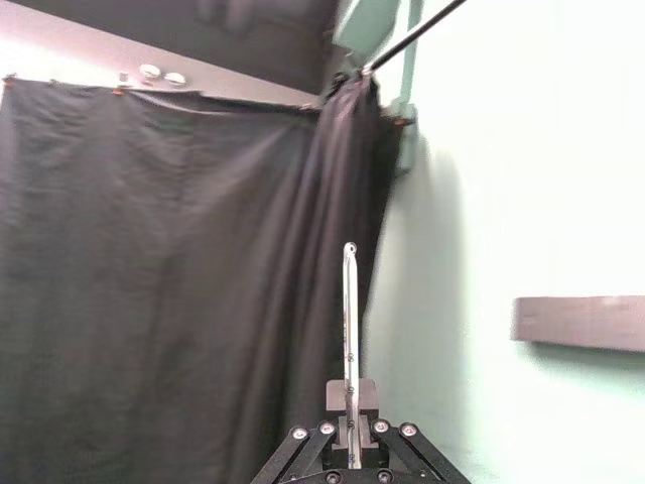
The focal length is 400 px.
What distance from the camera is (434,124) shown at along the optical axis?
51.36 inches

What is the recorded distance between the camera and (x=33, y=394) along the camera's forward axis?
1.201 m

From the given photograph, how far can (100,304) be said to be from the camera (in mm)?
1257

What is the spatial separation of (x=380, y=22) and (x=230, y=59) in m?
1.610

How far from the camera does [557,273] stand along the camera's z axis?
76.0 cm

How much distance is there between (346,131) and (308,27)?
2.459m

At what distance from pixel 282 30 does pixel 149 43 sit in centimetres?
103.7

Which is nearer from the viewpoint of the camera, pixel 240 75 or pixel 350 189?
pixel 350 189

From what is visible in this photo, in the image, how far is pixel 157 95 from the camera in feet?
4.660

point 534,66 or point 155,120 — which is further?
point 155,120

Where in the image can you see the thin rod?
[350,323]

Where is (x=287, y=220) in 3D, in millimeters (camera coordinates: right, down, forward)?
(-125, -90, 1282)

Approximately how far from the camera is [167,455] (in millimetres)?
1155

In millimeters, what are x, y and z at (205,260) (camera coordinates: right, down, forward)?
(-393, 40, 1283)

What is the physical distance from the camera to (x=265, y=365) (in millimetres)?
1085

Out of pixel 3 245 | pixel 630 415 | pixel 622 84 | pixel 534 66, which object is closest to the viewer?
pixel 630 415

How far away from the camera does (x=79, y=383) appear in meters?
1.208

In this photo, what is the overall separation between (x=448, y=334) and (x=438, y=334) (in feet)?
0.148
